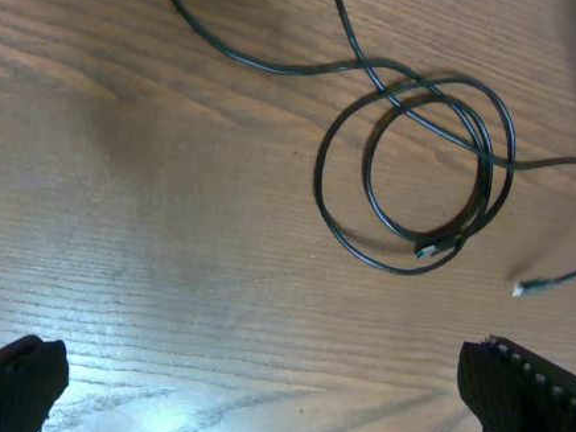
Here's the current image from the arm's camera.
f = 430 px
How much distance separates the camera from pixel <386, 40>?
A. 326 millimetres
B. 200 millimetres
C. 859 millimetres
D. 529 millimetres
A
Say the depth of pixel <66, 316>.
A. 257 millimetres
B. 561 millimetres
A
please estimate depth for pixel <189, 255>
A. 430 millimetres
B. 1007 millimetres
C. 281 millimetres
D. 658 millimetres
C
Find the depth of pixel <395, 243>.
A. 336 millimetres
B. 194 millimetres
A
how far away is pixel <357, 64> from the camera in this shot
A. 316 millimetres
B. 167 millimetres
A
